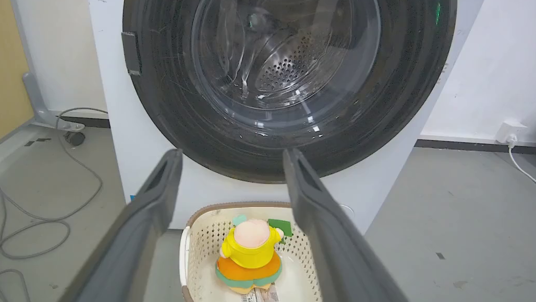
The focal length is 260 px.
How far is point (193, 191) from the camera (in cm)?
57.4
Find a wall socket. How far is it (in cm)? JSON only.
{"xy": [512, 127], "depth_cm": 107.4}
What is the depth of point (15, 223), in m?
0.662
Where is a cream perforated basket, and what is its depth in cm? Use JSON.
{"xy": [294, 287], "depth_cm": 57.0}
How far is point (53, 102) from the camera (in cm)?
103.1
